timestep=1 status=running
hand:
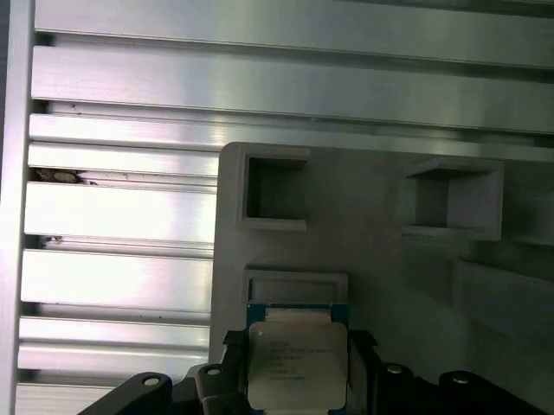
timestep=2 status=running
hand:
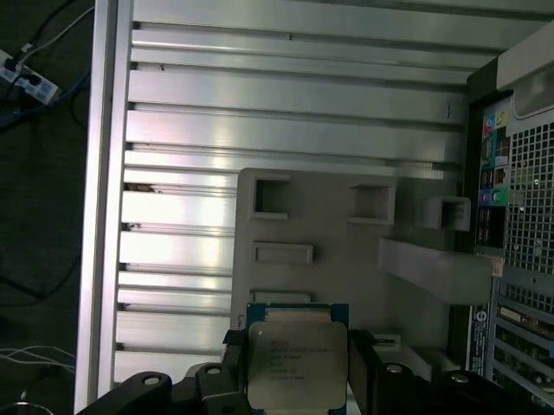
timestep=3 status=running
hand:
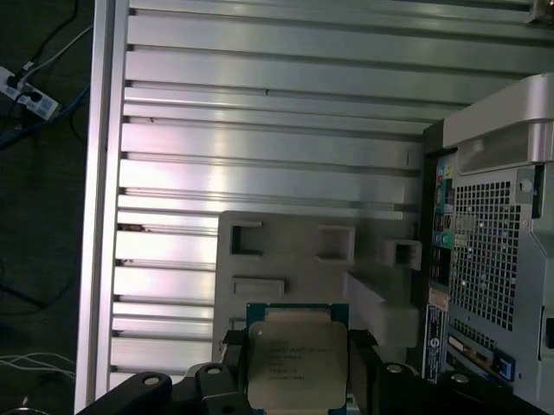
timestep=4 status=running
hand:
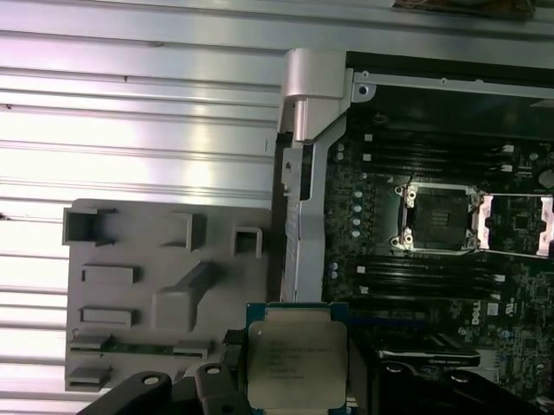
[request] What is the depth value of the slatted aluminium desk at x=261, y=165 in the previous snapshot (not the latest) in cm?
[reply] 38.1cm
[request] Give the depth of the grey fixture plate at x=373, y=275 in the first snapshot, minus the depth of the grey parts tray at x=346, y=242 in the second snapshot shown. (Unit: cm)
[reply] -13.6cm
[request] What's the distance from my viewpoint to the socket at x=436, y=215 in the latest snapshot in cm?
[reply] 36.7cm
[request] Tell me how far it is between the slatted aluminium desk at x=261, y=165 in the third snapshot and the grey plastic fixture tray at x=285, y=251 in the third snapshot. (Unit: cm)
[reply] 9.9cm
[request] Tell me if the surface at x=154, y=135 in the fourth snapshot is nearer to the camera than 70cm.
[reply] yes
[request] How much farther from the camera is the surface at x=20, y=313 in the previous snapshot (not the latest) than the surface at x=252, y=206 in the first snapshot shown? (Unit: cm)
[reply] 100.4cm
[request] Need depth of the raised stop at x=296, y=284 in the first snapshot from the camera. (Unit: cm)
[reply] 18.5cm
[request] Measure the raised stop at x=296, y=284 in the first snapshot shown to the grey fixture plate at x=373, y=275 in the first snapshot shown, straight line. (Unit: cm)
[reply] 4.8cm
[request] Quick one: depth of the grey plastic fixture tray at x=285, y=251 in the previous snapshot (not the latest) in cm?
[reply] 37.6cm
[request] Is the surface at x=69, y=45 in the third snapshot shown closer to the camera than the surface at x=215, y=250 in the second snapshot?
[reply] no
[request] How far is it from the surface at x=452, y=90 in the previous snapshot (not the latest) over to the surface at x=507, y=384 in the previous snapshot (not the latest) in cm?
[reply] 29.8cm
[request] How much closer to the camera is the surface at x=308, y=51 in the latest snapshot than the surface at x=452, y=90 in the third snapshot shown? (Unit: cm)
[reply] 17.4cm
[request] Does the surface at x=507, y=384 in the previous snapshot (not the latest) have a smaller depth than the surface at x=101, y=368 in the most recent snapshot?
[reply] yes
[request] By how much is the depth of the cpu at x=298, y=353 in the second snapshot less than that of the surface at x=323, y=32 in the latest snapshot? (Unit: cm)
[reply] 23.6cm
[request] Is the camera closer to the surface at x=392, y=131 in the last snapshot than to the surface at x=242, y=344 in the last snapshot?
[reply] no
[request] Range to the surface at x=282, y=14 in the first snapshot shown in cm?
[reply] 20.2cm
